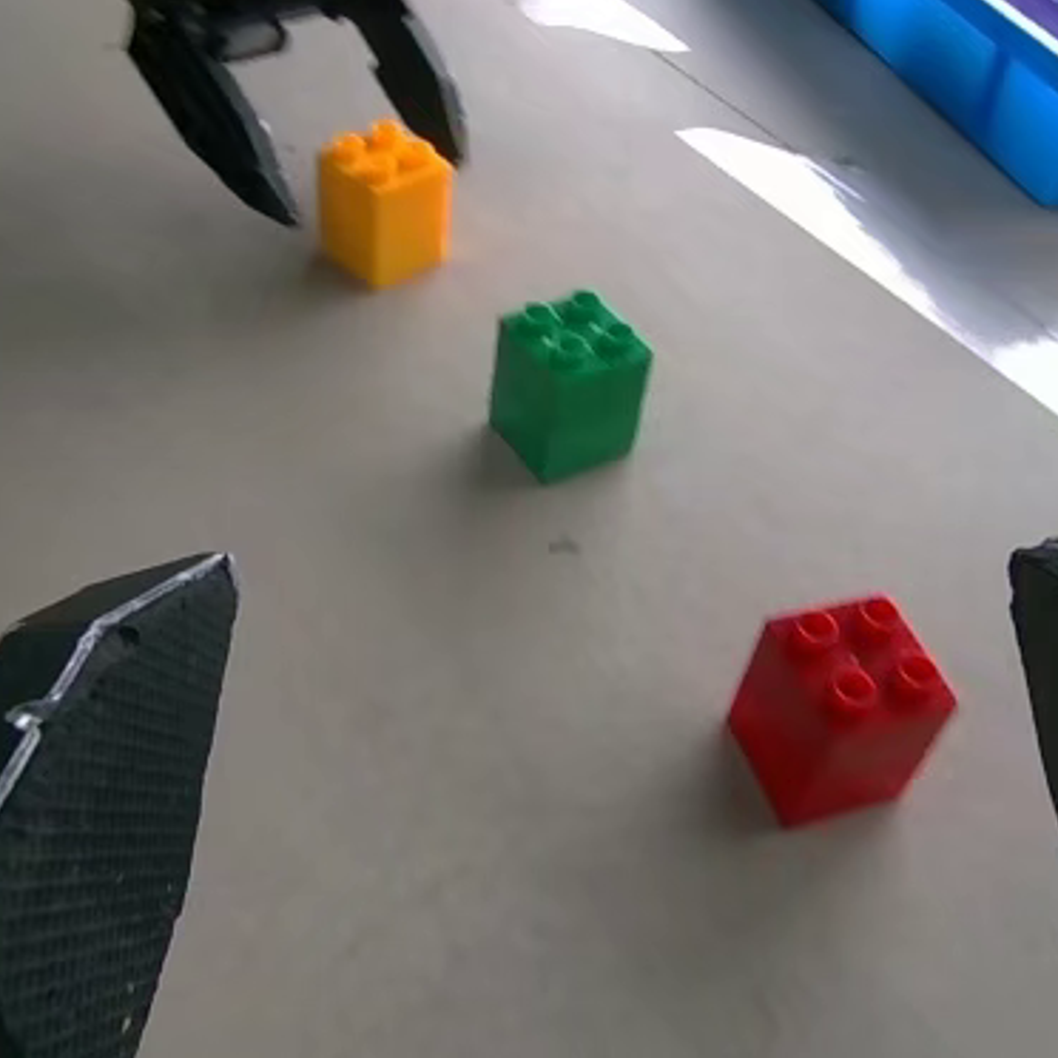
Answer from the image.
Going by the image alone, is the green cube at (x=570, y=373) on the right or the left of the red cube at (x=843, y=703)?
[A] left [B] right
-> [A]
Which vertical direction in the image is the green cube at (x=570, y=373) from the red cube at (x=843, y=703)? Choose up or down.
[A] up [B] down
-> [A]
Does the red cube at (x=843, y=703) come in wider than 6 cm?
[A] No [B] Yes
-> [A]
